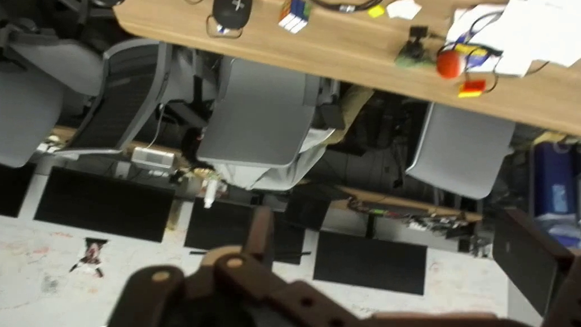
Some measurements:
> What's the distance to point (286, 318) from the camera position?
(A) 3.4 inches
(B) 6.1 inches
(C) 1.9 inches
A
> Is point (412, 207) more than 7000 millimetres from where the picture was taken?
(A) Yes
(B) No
B
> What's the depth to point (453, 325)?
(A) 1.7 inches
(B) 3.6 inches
B
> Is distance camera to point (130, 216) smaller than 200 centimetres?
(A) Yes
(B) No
B
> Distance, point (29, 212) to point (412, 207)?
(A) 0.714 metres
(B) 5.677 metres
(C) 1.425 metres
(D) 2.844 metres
D
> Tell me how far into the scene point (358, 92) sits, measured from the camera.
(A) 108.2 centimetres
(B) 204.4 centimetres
B
